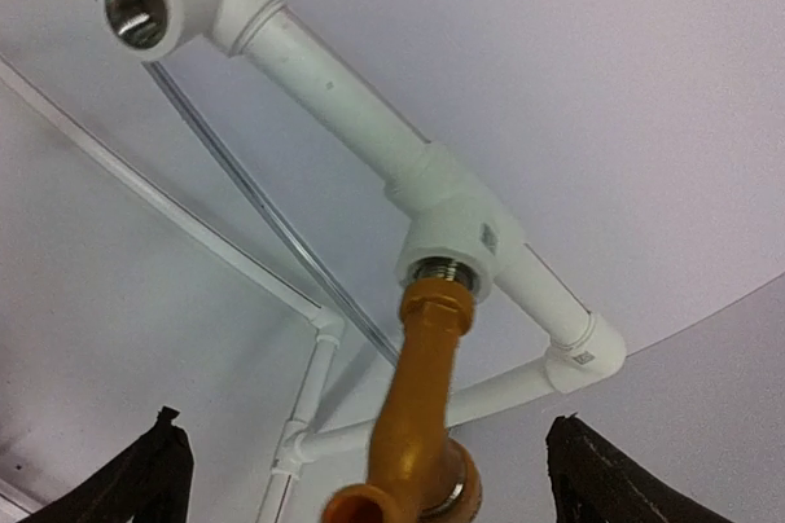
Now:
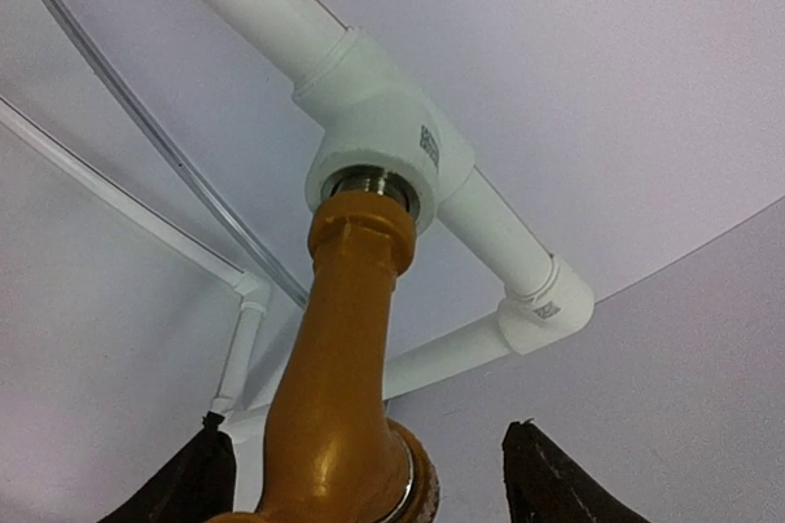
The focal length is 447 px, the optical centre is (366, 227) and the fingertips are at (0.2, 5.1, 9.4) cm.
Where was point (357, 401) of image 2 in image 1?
[430, 423]
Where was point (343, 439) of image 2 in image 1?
[420, 446]
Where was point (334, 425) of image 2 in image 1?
[415, 437]
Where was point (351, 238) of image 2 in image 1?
[430, 312]
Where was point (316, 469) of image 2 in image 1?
[403, 463]
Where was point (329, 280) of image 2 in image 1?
[414, 341]
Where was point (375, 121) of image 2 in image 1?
[448, 221]
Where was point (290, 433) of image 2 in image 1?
[386, 440]
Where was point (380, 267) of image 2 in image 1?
[449, 332]
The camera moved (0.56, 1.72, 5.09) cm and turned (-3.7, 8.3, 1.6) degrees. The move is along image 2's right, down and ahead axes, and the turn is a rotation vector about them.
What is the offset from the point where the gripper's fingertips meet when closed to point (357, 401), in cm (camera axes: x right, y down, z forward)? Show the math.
Match in image 1: (430, 423)
Lens distortion: too large to triangulate
Depth ≈ 8.6 cm
Right of the camera = (x − centre x) × depth ÷ focal length = (357 − 366) × 8.6 ÷ 447 = -0.2 cm
Down from the camera = (y − centre y) × depth ÷ focal length = (401 − 227) × 8.6 ÷ 447 = 3.3 cm
From the fingertips = (right, down, depth) − fingertips = (-0.2, 3.3, 8.6) − (0.2, 5.1, 9.4) = (-0.4, -1.8, -0.8) cm
Between the fingers? maybe
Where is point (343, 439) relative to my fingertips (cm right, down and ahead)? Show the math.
Match in image 1: (420, 446)
Lens distortion: too large to triangulate
Depth ≈ 8.0 cm
Right of the camera ≈ -0.4 cm
Down from the camera ≈ 4.1 cm
From the fingertips = (right, down, depth) − fingertips = (-0.4, 4.1, 8.0) − (0.2, 5.1, 9.4) = (-0.6, -1.0, -1.4) cm
Between the fingers? maybe
